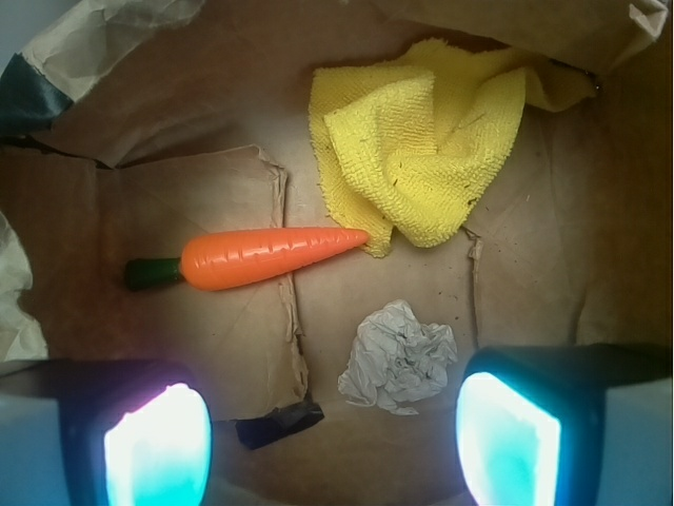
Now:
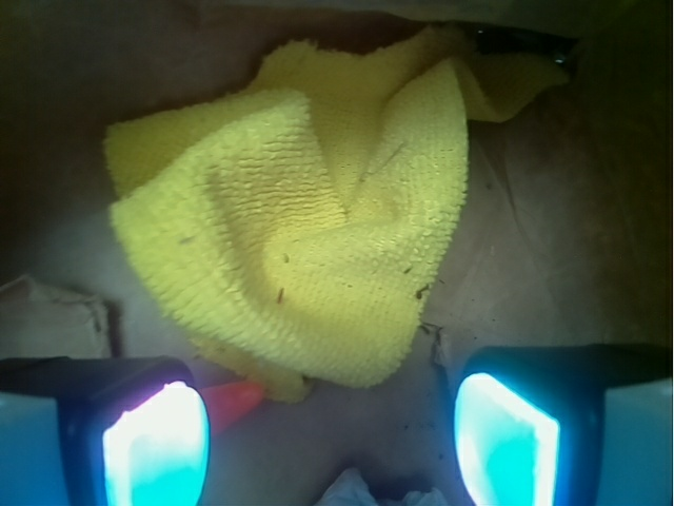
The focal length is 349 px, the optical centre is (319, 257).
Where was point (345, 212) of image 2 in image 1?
[437, 149]
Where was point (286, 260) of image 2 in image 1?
[400, 166]
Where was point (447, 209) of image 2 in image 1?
[497, 156]
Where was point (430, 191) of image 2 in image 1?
[491, 143]
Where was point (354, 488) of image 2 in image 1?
[403, 305]
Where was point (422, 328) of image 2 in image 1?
[466, 233]
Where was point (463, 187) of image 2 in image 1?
[511, 146]
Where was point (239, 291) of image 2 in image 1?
[381, 171]
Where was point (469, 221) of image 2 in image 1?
[516, 174]
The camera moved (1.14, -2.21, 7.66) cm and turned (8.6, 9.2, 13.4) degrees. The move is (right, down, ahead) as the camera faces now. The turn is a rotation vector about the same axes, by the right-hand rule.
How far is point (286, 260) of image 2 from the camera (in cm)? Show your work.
In image 1: (400, 166)
Lens distortion: small
Corrected for the turn = (400, 166) rotated by (-8.6, -9.2, -13.4) degrees = (325, 212)
Shift in y = 212 − 260 = -48 px
Pixels from centre = 212 − 257 = -45 px
Depth = (focal length × move down − pixels from centre × move ahead) / shift = (349 × (-2.21) − (-45) × 7.66) / (-48) = (-771.29 − (-344.7)) / (-48) = -426.59 / (-48) = 8.9 cm
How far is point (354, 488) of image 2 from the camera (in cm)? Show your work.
In image 1: (403, 305)
Lens distortion: too large to triangulate
Estimated depth ≈ 9.4 cm
